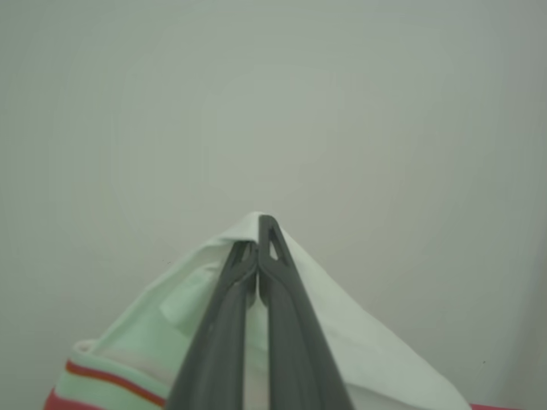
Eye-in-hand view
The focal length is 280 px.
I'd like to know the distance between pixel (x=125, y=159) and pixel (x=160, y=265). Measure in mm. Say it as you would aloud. one hundred sixteen millimetres
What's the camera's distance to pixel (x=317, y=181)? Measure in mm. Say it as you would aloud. three hundred seventy-six millimetres
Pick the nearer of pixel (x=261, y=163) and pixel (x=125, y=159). pixel (x=125, y=159)
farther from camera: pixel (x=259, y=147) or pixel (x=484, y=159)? pixel (x=484, y=159)
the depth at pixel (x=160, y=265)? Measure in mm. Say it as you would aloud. two hundred eighty-four millimetres
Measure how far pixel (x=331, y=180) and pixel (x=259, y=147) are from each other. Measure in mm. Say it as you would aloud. one hundred twenty-six millimetres
